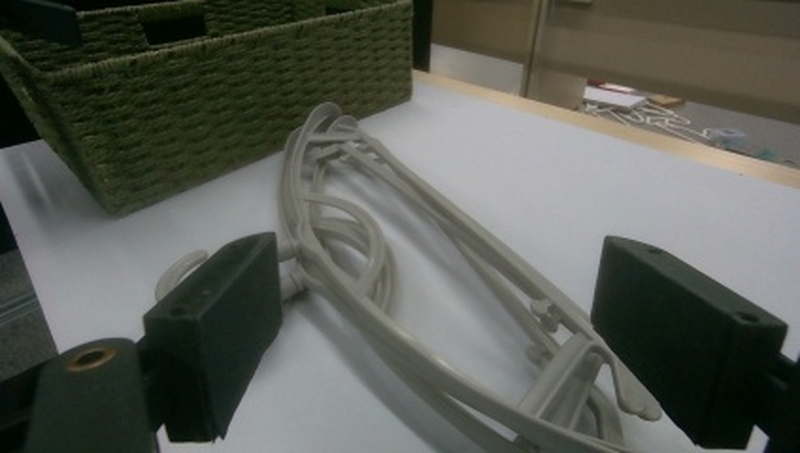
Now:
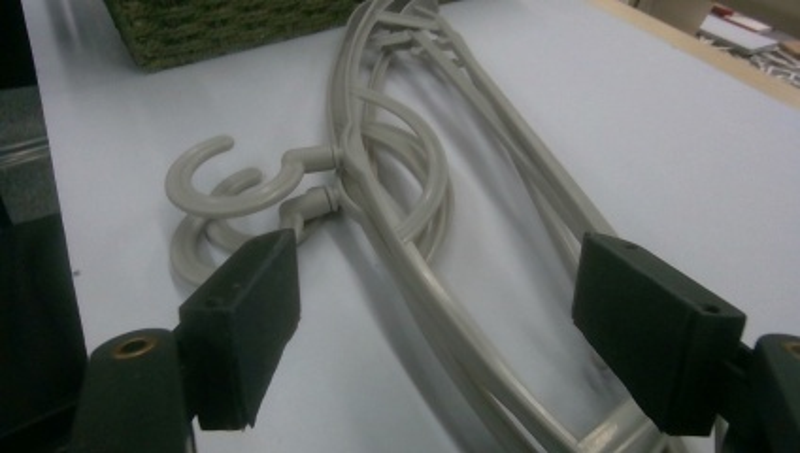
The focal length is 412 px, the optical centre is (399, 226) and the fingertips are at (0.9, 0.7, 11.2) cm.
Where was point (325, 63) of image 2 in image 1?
[272, 181]
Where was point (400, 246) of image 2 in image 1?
[358, 301]
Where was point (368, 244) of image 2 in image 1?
[333, 310]
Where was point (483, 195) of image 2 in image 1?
[420, 255]
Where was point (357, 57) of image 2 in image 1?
[298, 171]
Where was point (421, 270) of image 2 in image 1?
[379, 319]
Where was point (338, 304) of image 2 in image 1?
[316, 365]
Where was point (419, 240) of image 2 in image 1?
[373, 295]
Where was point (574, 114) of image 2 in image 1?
[482, 180]
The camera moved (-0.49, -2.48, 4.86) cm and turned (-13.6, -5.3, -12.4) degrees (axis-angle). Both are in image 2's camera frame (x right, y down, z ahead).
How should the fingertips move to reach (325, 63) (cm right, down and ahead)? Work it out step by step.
Match in image 1: (272, 181)
Lens distortion: small
Without the rotation = (272, 181) rotated by (13.6, 5.3, 12.4) degrees = (330, 57)
Parallax in y = 57 - 63 = -6 px, too small to triangulate
Estimated depth ≈ 32.6 cm
Right of the camera = (x - centre x) · depth / focal length = (325 - 399) · 32.6 / 412 = -5.9 cm
Down from the camera = (y - centre y) · depth / focal length = (63 - 226) · 32.6 / 412 = -12.9 cm
From the fingertips = (right, down, depth) - fingertips = (-5.9, -12.9, 32.6) - (0.9, 0.7, 11.2) = (-6.8, -13.6, 21.4) cm
Between the fingers? no
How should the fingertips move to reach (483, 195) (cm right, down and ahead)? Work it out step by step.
Match in image 1: (420, 255)
Lens distortion: small
Without the rotation = (420, 255) rotated by (13.6, 5.3, 12.4) degrees = (463, 165)
Parallax in y = 165 - 195 = -30 px
Pixels from centre = 165 - 226 = -61 px
Depth = (focal length · move down - pixels from centre · move ahead) / parallax = (412 · (-2.48) - (-61) · 4.86) / (-30) = (-1021.76 - (-296.46)) / (-30) = -725.3 / (-30) = 24.2 cm
Right of the camera = (x - centre x) · depth / focal length = (483 - 399) · 24.2 / 412 = 4.9 cm
Down from the camera = (y - centre y) · depth / focal length = (195 - 226) · 24.2 / 412 = -1.8 cm
From the fingertips = (right, down, depth) - fingertips = (4.9, -1.8, 24.2) - (0.9, 0.7, 11.2) = (4.0, -2.5, 13.0) cm
Between the fingers? no
